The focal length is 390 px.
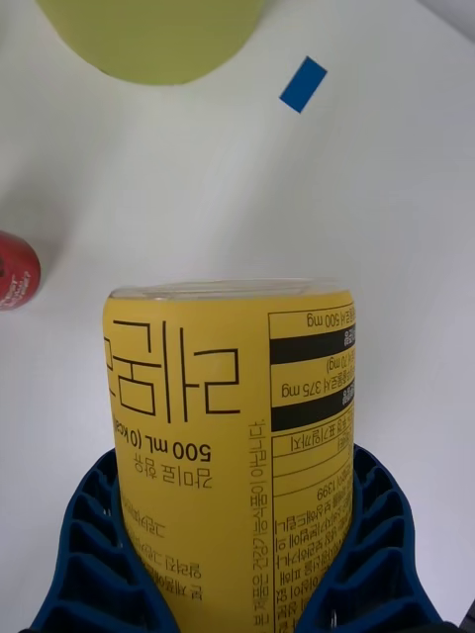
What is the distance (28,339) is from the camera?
0.265 meters

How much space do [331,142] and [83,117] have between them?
17.6cm

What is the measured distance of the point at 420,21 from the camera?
28.8 centimetres

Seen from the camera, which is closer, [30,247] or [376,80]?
[30,247]

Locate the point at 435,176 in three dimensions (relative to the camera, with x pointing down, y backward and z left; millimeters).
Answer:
(-108, -295, -153)

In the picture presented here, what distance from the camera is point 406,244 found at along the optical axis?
0.966 ft

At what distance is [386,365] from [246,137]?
0.651ft

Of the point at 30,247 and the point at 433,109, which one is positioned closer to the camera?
the point at 30,247

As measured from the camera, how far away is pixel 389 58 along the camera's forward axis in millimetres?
286

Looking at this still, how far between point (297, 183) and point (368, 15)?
136mm

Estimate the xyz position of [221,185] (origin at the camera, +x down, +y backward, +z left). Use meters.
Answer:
(-0.094, -0.276, 0.011)

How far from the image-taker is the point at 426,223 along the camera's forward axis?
0.295m

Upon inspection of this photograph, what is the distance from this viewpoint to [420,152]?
0.292m

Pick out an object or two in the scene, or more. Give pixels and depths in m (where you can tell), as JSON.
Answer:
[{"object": "red can", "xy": [15, 269], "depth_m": 0.225}, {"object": "bottle", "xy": [233, 445]}]

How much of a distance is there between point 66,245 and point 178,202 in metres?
0.083

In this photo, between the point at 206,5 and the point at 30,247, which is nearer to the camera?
the point at 206,5

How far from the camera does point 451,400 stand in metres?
0.305

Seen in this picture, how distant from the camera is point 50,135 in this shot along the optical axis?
26.2cm
